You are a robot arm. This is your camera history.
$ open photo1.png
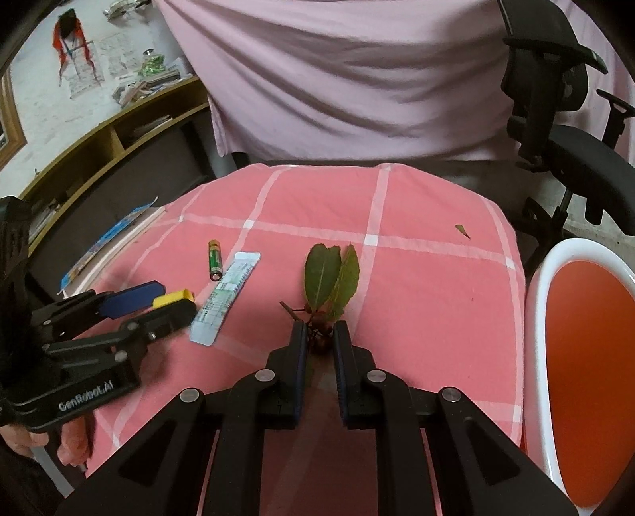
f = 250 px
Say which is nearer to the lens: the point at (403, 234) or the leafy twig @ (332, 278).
The leafy twig @ (332, 278).
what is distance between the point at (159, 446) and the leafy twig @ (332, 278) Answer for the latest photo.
10.9 cm.
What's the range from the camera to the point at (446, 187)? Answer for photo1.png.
19.2 cm.
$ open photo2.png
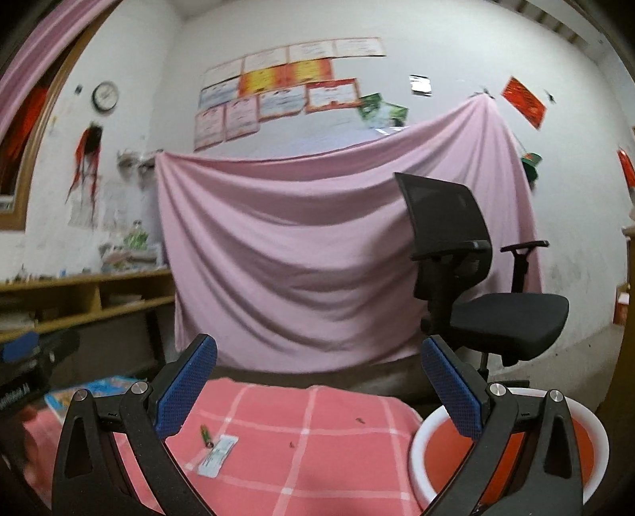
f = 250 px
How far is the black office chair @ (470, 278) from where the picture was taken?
84.4 cm.
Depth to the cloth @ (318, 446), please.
21.3 cm.
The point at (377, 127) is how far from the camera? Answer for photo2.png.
102.5 cm.
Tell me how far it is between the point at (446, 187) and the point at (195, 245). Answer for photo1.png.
23.1 cm.
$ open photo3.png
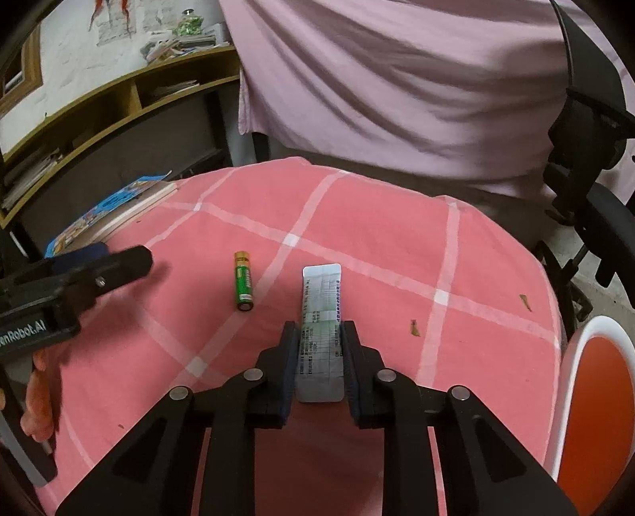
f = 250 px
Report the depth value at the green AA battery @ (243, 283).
13.8 cm.
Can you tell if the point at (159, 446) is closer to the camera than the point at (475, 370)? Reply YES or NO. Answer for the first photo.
YES.
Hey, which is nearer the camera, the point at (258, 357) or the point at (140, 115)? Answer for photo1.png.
The point at (258, 357).
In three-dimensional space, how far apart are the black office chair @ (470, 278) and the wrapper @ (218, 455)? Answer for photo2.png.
98.5 cm.
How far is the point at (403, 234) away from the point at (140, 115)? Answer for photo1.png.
103.9 cm.
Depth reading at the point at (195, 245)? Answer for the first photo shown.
20.3 cm.
